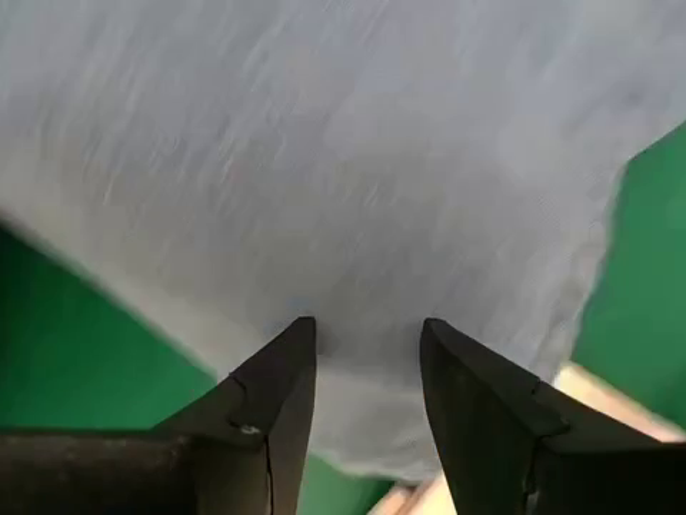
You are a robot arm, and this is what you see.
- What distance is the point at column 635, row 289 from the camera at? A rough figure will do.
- 7 inches
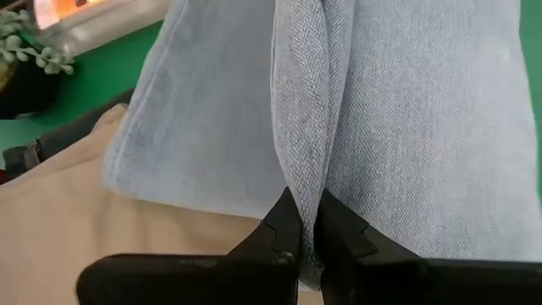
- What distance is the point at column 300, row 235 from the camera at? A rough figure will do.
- 3 inches
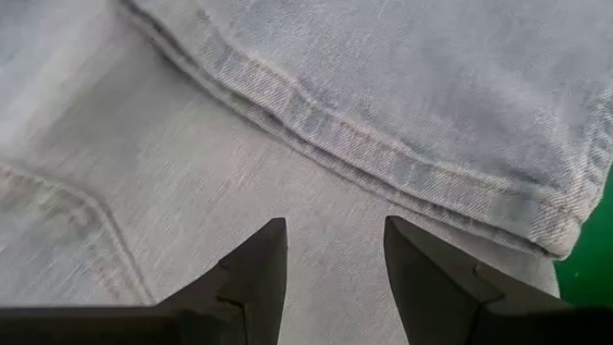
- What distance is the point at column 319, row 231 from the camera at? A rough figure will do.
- 6 inches
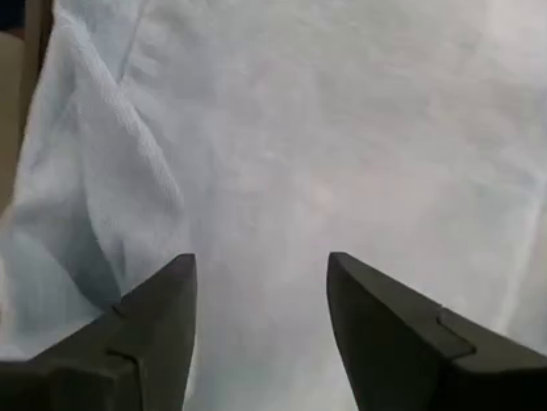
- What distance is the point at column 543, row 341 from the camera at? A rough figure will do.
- 12 inches
